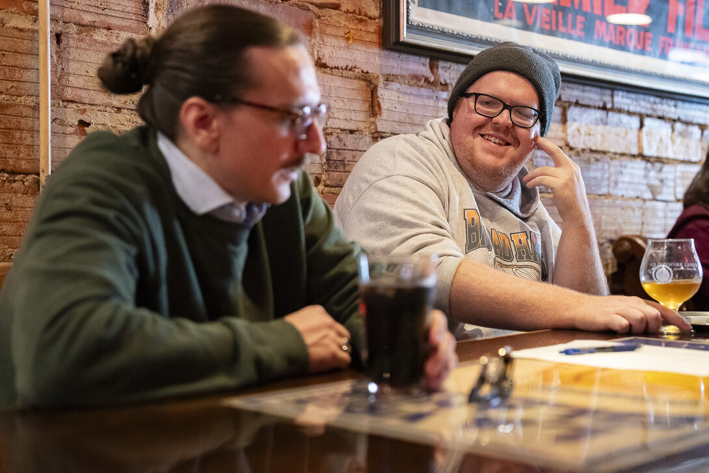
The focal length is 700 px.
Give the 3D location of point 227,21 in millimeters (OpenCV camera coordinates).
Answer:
(-189, -321, 1043)

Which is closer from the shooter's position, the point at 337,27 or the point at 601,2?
the point at 337,27

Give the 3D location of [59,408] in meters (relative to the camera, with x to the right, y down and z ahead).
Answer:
(-0.33, 0.19, 0.77)

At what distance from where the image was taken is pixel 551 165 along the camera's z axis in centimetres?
280

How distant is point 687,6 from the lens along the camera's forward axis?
3.25 metres

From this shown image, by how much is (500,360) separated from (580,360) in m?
0.26

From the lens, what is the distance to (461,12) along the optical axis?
2449mm

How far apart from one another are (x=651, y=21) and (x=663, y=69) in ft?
0.71

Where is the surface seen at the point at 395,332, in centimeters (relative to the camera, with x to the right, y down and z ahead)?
(4, 10, 75)

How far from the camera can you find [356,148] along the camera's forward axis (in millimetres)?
2309

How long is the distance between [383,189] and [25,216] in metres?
0.91

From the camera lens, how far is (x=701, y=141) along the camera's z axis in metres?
3.46

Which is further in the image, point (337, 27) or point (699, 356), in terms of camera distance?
point (337, 27)

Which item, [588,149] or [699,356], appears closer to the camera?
[699,356]

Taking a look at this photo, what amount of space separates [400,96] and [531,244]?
2.31 ft

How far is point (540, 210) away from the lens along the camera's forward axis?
7.34 ft

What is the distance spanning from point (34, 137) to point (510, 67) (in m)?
1.30

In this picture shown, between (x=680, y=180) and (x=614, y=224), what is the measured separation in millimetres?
582

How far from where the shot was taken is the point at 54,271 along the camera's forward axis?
0.82 m

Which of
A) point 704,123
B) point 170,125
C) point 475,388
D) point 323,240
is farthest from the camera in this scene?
point 704,123

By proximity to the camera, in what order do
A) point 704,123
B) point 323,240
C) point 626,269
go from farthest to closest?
1. point 704,123
2. point 626,269
3. point 323,240

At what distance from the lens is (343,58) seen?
2252 mm

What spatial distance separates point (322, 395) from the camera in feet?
2.64
